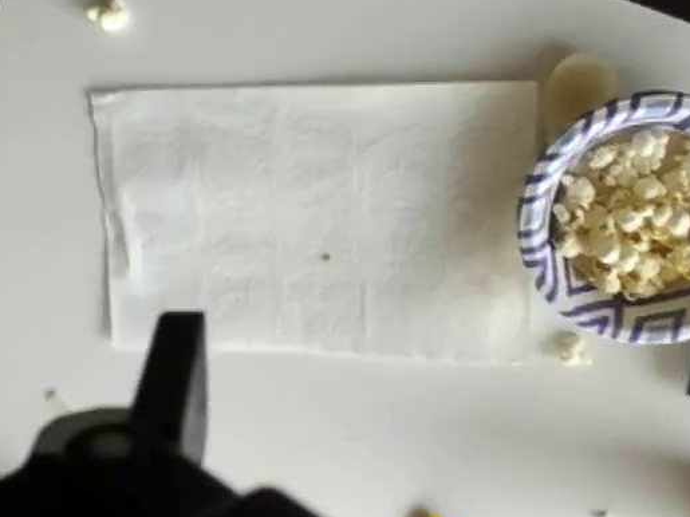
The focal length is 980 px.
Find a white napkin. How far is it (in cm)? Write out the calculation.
Location: (308, 202)
Edge pixels: (313, 87), (317, 352)
Size in pixels = sqrt((317 - 313)^2 + (352 - 87)^2) = 265 px
True size ≈ 17.6 cm
Depth = focal length * true size / size in pixels = 980 * 17.6 / 265 = 65.1 cm
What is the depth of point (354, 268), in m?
0.631
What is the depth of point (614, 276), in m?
0.586
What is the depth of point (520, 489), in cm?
66.1
